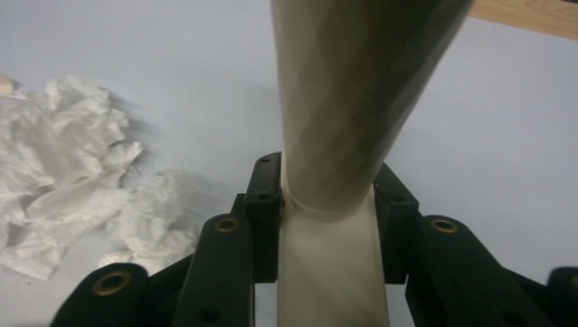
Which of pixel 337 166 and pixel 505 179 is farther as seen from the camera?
pixel 505 179

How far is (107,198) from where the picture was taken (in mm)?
156

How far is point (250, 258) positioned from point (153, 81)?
0.200m

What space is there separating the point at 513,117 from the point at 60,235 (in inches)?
11.28

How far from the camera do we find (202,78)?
8.75 inches

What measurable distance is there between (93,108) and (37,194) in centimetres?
5.5

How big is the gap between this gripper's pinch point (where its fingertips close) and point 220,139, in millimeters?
102

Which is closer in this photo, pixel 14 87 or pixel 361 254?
pixel 361 254

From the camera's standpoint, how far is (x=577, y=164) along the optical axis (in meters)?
0.191

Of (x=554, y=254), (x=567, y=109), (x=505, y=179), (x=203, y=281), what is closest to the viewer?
(x=203, y=281)

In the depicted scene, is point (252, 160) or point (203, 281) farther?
point (252, 160)

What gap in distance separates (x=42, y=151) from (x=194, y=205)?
0.077 metres

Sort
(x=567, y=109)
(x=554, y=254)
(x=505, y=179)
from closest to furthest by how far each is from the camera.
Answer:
(x=554, y=254) < (x=505, y=179) < (x=567, y=109)

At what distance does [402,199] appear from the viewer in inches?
3.11

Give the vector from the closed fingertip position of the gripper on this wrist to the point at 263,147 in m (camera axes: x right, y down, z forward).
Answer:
(-0.025, -0.017, 0.081)

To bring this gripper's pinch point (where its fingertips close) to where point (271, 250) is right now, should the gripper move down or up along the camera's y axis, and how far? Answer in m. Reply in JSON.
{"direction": "down", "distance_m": 0.017}

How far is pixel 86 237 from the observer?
0.162m

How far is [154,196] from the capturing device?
0.135 metres

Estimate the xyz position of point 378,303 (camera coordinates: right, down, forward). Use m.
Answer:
(0.021, 0.032, 0.068)

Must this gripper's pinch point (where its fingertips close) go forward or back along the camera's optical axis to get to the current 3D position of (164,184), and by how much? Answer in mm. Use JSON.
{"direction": "forward", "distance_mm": 25}

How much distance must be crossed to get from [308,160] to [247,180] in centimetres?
12.4

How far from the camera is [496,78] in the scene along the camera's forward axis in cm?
22.8

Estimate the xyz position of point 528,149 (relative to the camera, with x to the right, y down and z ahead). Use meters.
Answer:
(0.160, -0.009, 0.196)

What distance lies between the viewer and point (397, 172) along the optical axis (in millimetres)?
186

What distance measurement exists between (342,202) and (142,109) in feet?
0.596

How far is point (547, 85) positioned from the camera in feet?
0.738

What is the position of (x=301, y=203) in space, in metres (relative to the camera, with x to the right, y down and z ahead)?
(0.004, 0.011, 0.081)
